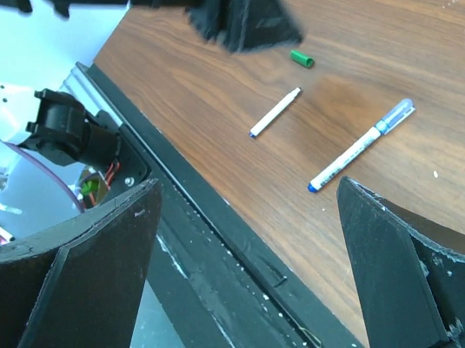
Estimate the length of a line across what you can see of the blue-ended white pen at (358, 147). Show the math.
Physical size ≈ 13.5 cm
Edge pixels: (309, 190), (412, 102)
Size in the image = √((412 − 309)² + (190 − 102)²) = 135 px
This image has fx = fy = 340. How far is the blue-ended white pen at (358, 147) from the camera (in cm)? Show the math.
Distance from the camera = focal length × physical size / size in the image = 340 × 13.5 / 135 = 34.0 cm
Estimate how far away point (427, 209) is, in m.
0.305
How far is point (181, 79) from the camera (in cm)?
54.2
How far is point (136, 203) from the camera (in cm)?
11.6
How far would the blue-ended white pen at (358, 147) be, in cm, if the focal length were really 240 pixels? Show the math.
Distance from the camera = focal length × physical size / size in the image = 240 × 13.5 / 135 = 24.0 cm
